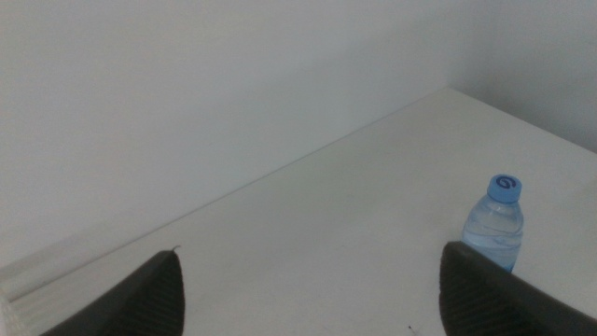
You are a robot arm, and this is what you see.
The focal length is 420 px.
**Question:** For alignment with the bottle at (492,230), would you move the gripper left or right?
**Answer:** right

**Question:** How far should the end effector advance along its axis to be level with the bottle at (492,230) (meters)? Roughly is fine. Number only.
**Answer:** 0.30

